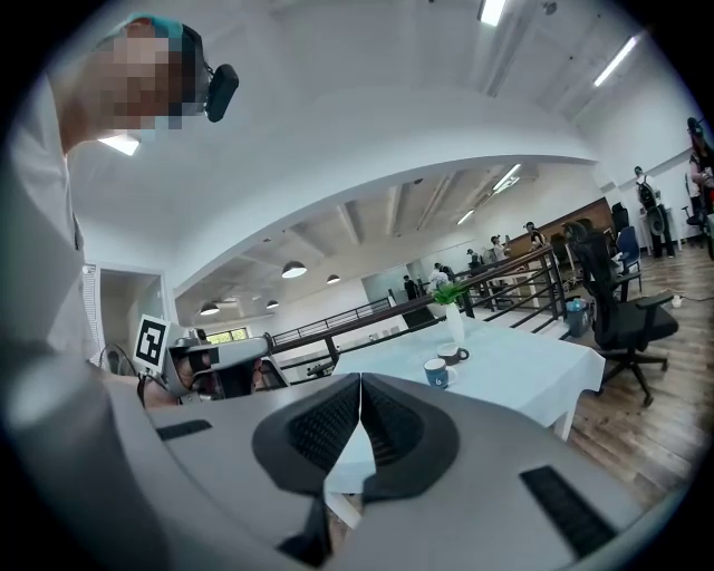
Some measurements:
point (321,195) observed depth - 1.5 meters.
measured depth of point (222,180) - 1.6 meters.
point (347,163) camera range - 1.5 meters.
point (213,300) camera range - 4.1 meters.
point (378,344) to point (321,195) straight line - 1.5 meters.
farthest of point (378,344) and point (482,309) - Point (482,309).
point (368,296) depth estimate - 6.1 meters.
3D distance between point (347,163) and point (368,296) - 4.9 meters.
